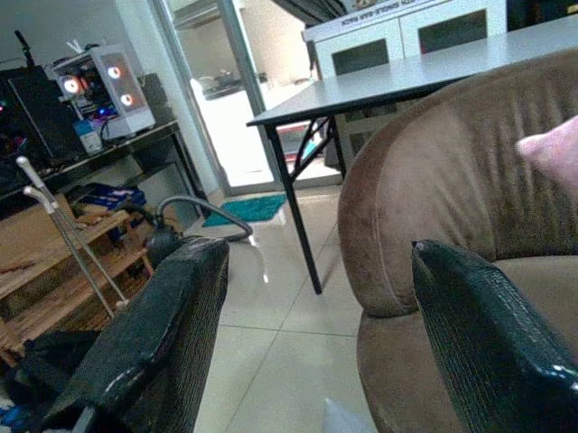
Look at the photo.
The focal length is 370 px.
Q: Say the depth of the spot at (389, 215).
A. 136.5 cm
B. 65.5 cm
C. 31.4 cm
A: B
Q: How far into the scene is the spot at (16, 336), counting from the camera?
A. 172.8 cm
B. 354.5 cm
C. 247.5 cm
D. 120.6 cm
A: D
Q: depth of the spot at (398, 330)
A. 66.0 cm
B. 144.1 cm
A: A
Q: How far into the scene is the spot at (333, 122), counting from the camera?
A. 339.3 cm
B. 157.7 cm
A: B
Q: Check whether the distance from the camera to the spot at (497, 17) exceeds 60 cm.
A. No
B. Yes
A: B
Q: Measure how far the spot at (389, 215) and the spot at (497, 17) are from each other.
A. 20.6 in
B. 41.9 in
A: B
